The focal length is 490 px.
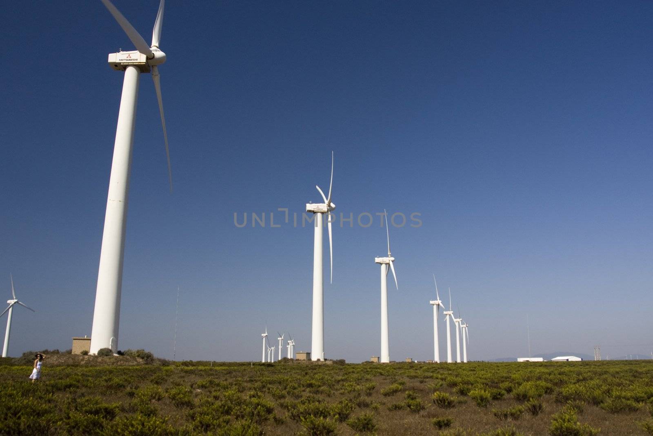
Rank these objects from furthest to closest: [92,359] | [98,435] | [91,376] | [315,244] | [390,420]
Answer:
[315,244] > [92,359] > [91,376] > [390,420] > [98,435]

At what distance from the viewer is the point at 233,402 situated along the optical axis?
1914cm

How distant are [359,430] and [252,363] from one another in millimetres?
42147

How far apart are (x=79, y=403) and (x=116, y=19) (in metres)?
33.3

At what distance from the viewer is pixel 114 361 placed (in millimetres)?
34250

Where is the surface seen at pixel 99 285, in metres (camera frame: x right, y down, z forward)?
(-16.76, 4.98, 35.91)

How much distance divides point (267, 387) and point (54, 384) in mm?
10139

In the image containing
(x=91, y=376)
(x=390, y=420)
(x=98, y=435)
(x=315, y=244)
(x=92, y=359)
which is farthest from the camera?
(x=315, y=244)

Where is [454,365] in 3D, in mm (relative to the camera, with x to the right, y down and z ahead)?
(14798, 17033, 56000)

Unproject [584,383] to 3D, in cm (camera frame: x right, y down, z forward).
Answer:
(1390, 891, 2619)

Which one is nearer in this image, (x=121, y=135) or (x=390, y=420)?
(x=390, y=420)

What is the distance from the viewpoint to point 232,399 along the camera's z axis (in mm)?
19891

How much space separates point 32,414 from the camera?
1345 cm

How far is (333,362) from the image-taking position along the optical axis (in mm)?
61375

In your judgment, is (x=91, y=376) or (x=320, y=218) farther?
(x=320, y=218)

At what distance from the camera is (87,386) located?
2231 centimetres

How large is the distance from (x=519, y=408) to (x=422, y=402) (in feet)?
14.0

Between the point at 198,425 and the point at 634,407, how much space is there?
1584 cm

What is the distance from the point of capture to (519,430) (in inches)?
587

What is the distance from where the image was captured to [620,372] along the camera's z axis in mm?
40531

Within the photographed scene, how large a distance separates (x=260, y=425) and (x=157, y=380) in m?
13.4

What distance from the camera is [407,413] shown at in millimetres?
18922

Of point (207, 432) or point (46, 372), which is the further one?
point (46, 372)
